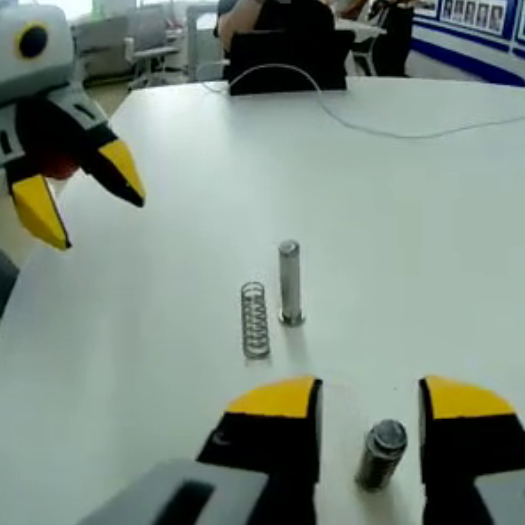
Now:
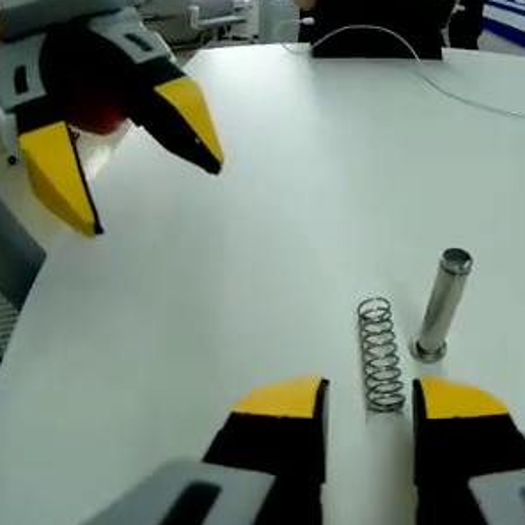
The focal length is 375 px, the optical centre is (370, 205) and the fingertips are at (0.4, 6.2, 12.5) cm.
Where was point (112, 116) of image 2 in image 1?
[70, 168]
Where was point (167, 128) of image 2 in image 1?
[108, 177]
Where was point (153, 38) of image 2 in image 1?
[94, 107]
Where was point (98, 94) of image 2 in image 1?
[59, 153]
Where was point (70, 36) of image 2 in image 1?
[34, 106]
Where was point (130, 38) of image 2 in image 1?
[78, 107]
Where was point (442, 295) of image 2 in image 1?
[287, 277]
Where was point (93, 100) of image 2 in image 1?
[56, 157]
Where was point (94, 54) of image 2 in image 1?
[54, 121]
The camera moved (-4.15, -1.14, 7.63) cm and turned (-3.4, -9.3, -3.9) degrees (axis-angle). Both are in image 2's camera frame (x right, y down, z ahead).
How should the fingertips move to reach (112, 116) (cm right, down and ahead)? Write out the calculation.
Same point in image 1: (70, 168)
Lens distortion: too large to triangulate
Estimated depth ≈ 16.6 cm
Right of the camera ≈ -14.2 cm
Down from the camera ≈ -4.9 cm
From the fingertips = (right, down, depth) − fingertips = (-14.2, -4.9, 16.6) − (0.4, 6.2, 12.5) = (-14.6, -11.1, 4.1) cm
Between the fingers? no
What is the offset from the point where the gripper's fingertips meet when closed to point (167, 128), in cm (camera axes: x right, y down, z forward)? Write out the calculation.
Same point in image 1: (108, 177)
Lens distortion: too large to triangulate
Estimated depth ≈ 13.4 cm
Right of the camera ≈ -8.2 cm
Down from the camera ≈ -3.1 cm
From the fingertips = (right, down, depth) − fingertips = (-8.2, -3.1, 13.4) − (0.4, 6.2, 12.5) = (-8.6, -9.3, 0.9) cm
Between the fingers? no
